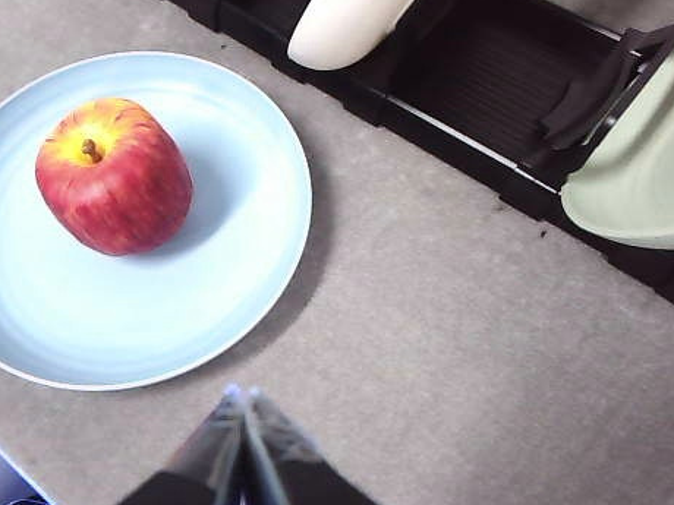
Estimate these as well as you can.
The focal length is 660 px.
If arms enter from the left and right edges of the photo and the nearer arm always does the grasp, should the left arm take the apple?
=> yes
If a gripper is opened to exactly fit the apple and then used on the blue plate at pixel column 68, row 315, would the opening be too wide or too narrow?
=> too narrow
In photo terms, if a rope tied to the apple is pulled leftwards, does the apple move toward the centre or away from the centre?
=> away from the centre
